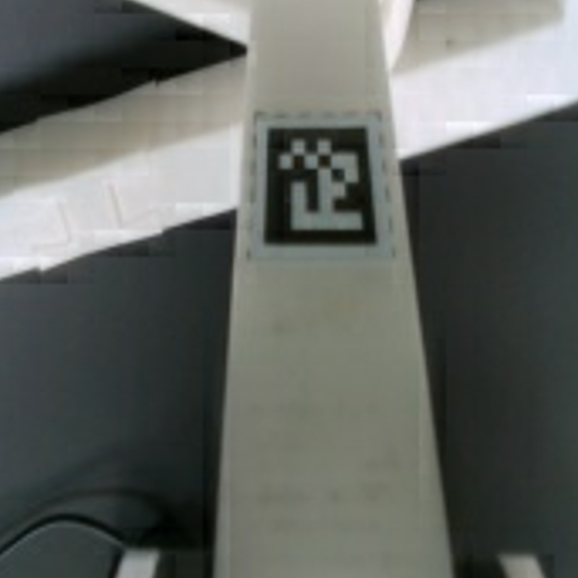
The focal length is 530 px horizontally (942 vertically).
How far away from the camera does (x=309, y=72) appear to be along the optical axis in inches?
4.30

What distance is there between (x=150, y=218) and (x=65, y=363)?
100mm

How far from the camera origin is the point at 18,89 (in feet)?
0.723

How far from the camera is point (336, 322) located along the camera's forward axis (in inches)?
3.34

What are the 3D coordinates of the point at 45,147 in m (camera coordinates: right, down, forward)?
(-0.097, -0.032, 0.213)

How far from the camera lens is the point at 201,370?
11.24 inches

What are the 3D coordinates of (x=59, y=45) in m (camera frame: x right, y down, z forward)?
(-0.092, -0.055, 0.215)

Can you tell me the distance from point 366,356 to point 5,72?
0.633 ft

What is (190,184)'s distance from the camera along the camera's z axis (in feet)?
0.673

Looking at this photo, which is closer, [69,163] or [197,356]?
[69,163]

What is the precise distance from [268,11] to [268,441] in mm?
62

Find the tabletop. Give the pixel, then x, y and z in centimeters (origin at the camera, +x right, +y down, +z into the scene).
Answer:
(59, 393), at (-12.3, 3.2, 28.6)

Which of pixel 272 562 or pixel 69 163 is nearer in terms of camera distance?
pixel 272 562

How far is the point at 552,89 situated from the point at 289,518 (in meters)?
0.171

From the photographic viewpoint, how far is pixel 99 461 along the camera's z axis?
0.308m

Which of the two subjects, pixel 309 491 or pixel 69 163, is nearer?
pixel 309 491

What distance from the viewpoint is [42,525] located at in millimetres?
321

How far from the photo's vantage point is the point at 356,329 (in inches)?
3.32

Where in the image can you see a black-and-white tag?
(319, 187)
